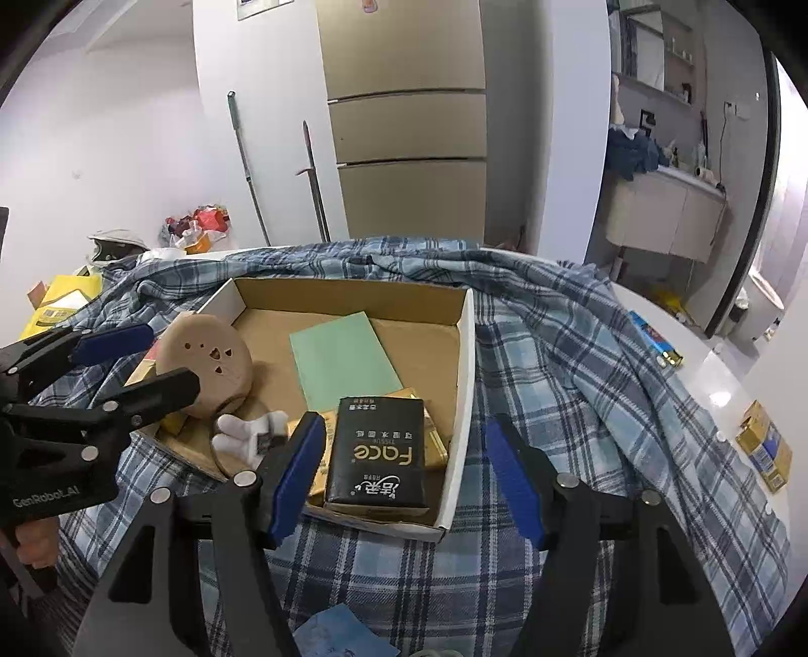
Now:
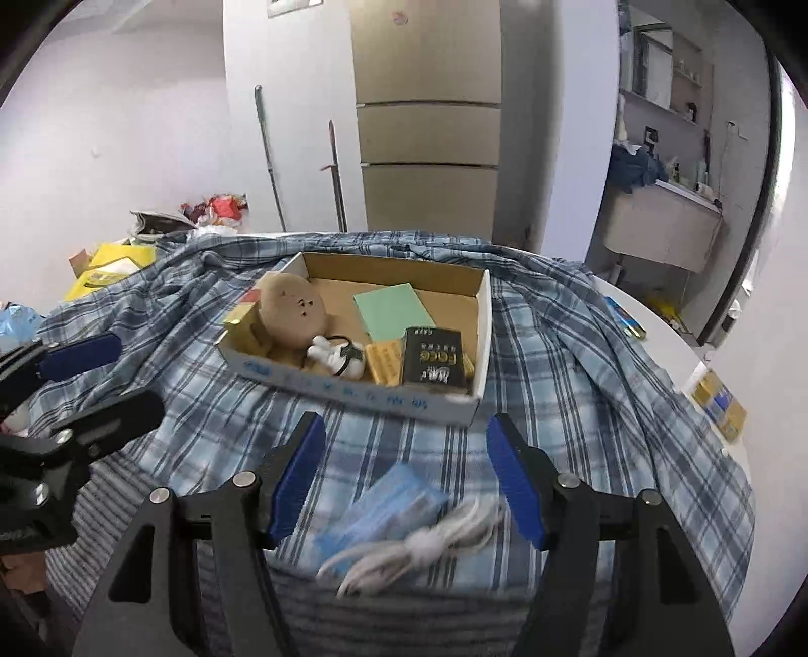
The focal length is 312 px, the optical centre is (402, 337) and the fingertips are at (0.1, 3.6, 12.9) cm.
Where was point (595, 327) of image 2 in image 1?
[626, 368]
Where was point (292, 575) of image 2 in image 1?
out of view
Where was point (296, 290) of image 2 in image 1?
[207, 338]
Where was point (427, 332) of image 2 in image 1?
[370, 406]
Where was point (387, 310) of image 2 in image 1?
[331, 354]
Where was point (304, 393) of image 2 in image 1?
[219, 480]
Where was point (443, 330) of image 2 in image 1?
[395, 398]
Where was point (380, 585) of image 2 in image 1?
out of view
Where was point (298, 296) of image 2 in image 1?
[211, 346]
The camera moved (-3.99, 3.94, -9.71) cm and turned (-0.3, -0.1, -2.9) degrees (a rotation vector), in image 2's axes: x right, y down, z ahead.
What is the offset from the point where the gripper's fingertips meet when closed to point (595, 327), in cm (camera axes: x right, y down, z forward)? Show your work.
Same point in image 1: (626, 368)
Lens distortion: too large to triangulate
Estimated depth ≈ 27.5 cm
Right of the camera ≈ 19.8 cm
Down from the camera ≈ -1.0 cm
Offset = (right, down, depth) − fingertips = (19.8, -1.0, 27.5) − (0.1, 3.6, 12.9) = (19.7, -4.6, 14.6) cm
Between the fingers? no
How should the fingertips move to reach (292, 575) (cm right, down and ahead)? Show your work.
Same point in image 1: out of view, so can't triangulate
Estimated depth ≈ 14.4 cm
Right of the camera ≈ -7.0 cm
Down from the camera ≈ 15.0 cm
Offset = (right, down, depth) − fingertips = (-7.0, 15.0, 14.4) − (0.1, 3.6, 12.9) = (-7.1, 11.4, 1.5) cm
Between the fingers? no
